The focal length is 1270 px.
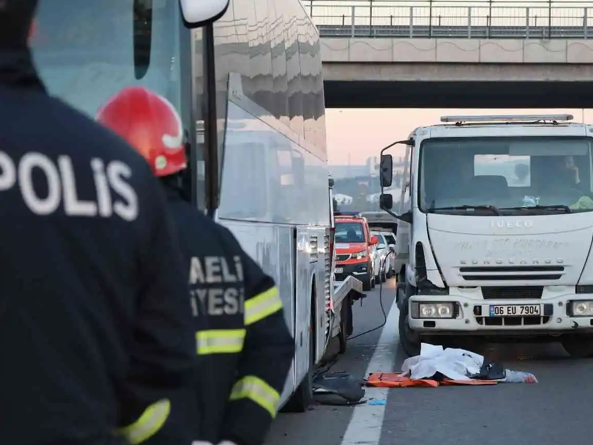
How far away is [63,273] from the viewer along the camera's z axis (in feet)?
7.45

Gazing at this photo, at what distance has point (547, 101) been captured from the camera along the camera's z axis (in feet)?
173

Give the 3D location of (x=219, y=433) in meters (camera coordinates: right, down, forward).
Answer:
(-0.19, 0.51, 3.08)

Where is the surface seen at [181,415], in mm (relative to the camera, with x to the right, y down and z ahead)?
(-254, 426, 2814)

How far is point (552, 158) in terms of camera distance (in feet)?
47.6

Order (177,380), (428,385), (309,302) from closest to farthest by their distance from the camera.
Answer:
(177,380)
(309,302)
(428,385)

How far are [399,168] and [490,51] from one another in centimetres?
3134

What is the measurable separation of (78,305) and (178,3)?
384 centimetres

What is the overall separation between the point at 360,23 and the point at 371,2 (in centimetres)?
95

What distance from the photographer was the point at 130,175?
7.91 feet

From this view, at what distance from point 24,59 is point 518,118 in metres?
13.2

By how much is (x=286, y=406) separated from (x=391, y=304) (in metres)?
16.2

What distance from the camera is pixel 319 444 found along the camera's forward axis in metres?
8.89

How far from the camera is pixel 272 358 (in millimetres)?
3196

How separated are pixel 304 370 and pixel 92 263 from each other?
24.7 ft

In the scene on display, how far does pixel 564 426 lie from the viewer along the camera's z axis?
9.61m

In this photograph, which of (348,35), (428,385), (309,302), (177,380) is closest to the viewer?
(177,380)

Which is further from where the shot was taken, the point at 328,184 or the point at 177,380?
the point at 328,184

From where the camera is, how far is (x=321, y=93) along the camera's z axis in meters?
13.8

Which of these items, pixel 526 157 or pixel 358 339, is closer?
pixel 526 157

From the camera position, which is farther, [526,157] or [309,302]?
[526,157]

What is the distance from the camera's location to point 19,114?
2.31 m

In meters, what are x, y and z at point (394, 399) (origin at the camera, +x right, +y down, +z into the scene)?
(0.88, 1.59, 11.36)
